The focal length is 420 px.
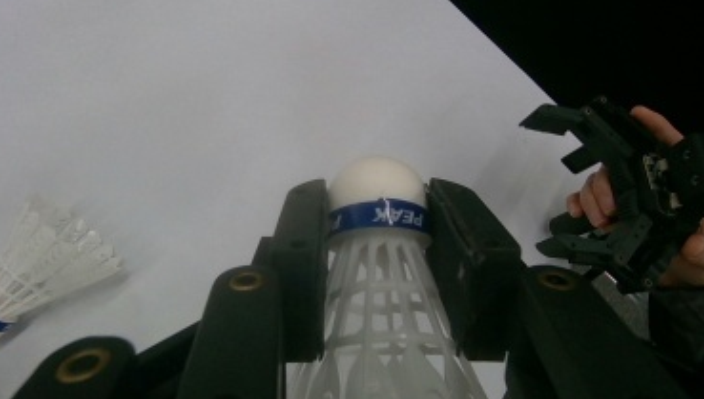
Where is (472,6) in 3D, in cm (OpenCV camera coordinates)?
(16.4, -26.4, 56.4)

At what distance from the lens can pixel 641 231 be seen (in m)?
0.286

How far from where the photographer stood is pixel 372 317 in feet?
0.277

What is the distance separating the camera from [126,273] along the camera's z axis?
0.859 feet

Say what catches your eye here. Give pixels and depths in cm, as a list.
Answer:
- shuttlecock [378, 275]: 9.3 cm

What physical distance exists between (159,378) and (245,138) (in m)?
0.276

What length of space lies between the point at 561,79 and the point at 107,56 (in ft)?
2.003

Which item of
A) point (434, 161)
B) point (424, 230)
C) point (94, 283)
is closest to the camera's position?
point (424, 230)

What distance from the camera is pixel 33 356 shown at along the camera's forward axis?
23.0 cm

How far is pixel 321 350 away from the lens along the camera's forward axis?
0.081 m

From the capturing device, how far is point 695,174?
0.275 m

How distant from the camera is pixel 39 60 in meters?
0.284

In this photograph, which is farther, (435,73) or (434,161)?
(435,73)

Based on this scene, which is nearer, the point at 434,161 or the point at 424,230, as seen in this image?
the point at 424,230

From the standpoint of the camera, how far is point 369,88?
389 millimetres

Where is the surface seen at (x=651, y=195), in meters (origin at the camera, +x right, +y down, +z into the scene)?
(0.208, -0.003, 0.292)

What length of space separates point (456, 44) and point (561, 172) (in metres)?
0.178

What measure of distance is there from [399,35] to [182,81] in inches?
8.94
